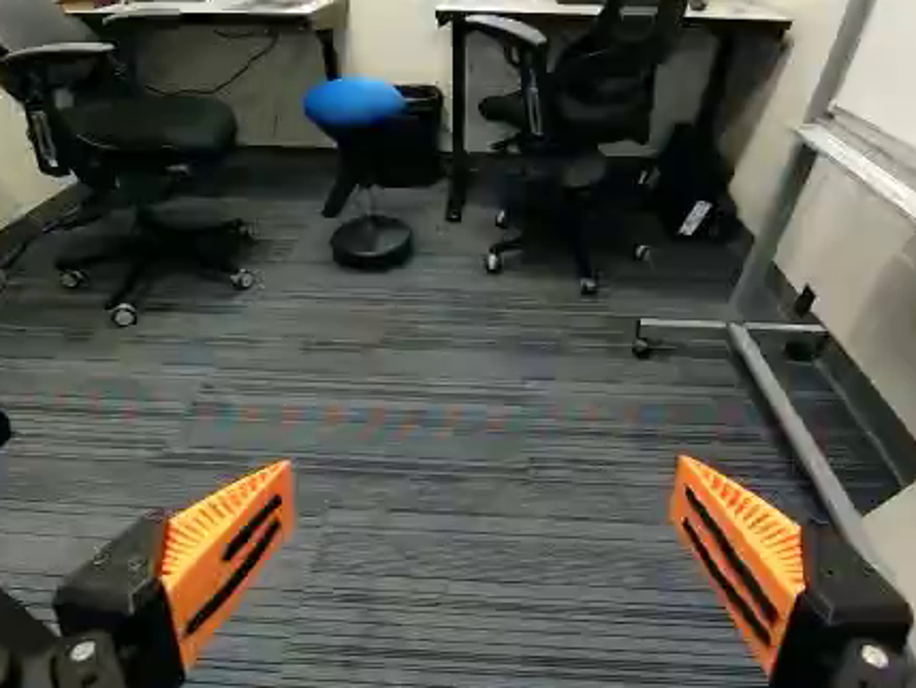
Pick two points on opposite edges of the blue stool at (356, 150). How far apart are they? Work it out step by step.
Real span ≈ 61.5 cm
Edges: (352, 77), (364, 267)
Apparent span = sqrt((364 - 352)^2 + (267 - 77)^2) = 190 px
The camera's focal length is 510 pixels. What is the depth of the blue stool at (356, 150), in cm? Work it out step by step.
Depth = focal length * real span / apparent span = 510 * 61.5 / 190 = 165.1 cm
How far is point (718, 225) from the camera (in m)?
2.10
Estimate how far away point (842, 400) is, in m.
1.43
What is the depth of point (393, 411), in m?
1.38
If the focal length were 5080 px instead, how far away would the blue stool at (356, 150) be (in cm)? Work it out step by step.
Depth = focal length * real span / apparent span = 5080 * 61.5 / 190 = 1644.3 cm
